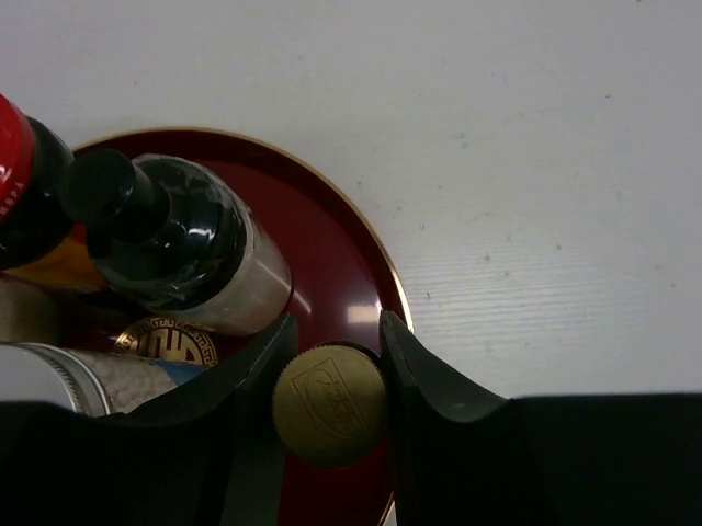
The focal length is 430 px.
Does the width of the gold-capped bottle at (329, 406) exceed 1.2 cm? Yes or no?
Yes
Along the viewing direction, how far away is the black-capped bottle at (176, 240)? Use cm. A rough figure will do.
Approximately 15 cm
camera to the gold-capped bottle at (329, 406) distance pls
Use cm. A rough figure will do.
Approximately 10 cm
